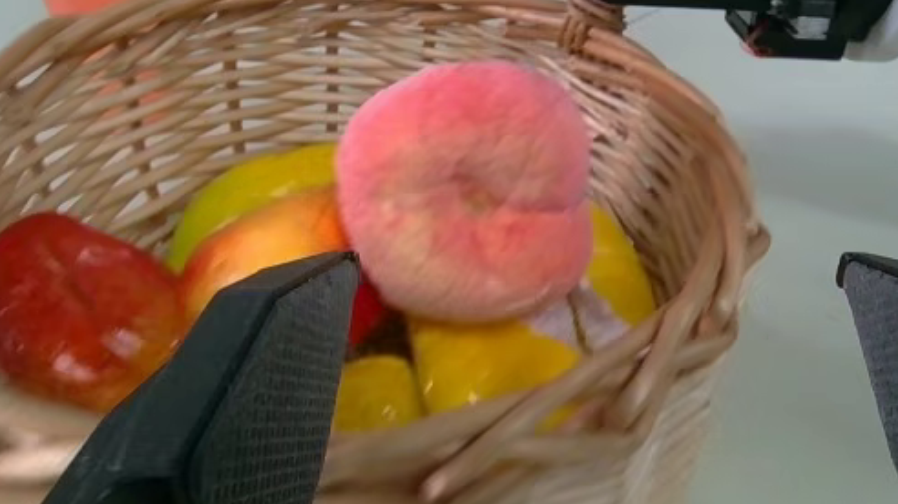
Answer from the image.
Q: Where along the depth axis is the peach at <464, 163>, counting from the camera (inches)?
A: 6.2
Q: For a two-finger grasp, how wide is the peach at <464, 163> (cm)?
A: 5.7
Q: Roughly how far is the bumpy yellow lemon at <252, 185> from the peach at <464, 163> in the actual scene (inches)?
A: 4.8
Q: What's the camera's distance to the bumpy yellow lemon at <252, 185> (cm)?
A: 24.7
